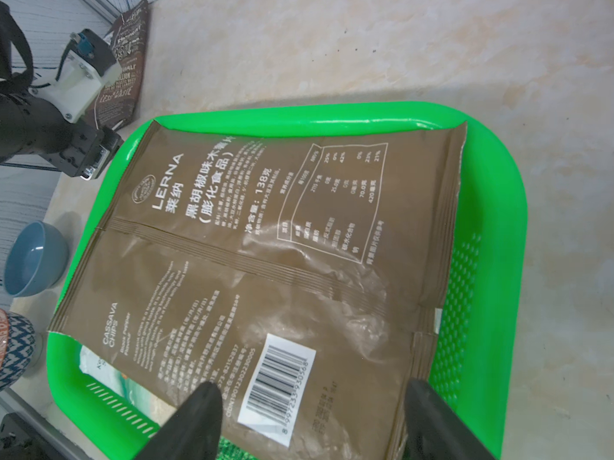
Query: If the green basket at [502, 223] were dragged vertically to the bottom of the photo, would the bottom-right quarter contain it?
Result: yes
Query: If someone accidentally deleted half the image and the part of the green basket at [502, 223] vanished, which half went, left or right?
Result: right
